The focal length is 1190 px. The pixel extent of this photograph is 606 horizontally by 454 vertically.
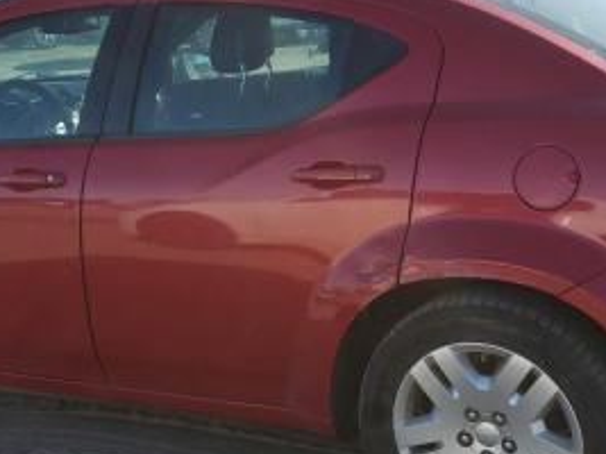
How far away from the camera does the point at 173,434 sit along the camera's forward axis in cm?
420

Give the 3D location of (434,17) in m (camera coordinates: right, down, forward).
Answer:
(0.37, -0.58, 3.29)

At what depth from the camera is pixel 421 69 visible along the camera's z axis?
3258mm

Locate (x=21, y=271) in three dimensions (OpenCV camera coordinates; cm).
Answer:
(-91, 14, 385)

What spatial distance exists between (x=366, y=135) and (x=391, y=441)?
87cm

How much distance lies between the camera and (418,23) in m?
3.31

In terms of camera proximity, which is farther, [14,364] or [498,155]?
[14,364]

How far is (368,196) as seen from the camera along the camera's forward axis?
10.6 feet

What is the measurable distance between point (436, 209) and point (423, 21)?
55cm

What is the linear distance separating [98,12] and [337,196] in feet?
3.75

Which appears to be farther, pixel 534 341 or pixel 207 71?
pixel 207 71

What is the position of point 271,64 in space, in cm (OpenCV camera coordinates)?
(-9, -48, 354)

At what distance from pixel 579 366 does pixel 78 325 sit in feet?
5.34

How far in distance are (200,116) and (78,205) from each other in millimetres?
481

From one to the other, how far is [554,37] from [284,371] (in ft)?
4.01

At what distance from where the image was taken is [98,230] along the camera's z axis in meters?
3.66

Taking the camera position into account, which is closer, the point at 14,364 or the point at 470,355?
the point at 470,355

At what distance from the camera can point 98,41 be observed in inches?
152

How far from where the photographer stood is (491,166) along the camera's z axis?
3.08m

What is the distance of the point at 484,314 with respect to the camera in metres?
3.11

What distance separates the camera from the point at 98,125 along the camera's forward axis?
12.3ft
